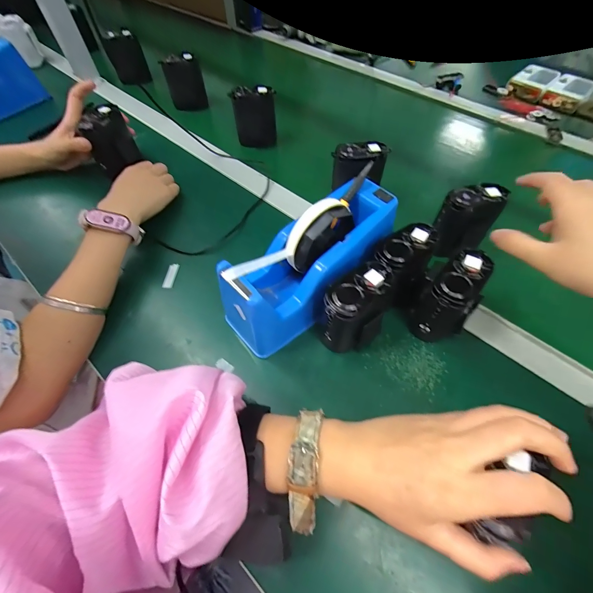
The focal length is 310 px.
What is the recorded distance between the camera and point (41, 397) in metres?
0.279

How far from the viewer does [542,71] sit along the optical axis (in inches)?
24.54

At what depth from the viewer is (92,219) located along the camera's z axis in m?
0.333

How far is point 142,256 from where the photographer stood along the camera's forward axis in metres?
0.381

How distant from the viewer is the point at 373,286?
269 mm

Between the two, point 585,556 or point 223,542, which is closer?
point 223,542

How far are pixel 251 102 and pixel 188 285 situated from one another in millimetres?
328

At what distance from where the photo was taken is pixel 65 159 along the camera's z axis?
0.481 metres

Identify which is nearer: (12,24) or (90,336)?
(90,336)

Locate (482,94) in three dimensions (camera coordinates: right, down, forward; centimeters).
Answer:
(38.9, -42.2, 63.9)

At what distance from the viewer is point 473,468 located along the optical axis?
0.178m

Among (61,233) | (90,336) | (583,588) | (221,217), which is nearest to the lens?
(583,588)

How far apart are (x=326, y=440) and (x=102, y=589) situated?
16.6 centimetres

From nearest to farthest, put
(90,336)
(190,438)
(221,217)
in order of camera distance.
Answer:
(190,438), (90,336), (221,217)

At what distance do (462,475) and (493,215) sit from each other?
29.1cm

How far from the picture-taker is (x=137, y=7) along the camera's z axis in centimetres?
120.3

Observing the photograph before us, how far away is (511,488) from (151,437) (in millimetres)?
210

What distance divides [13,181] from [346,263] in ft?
1.819

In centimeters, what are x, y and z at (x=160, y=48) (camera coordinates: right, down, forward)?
(-58.2, -106.0, 130.2)

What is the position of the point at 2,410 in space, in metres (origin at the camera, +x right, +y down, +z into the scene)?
(-0.239, 0.093, 0.248)

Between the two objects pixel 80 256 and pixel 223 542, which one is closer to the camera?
pixel 223 542

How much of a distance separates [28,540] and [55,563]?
0.083 ft

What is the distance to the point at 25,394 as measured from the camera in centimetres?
26.3
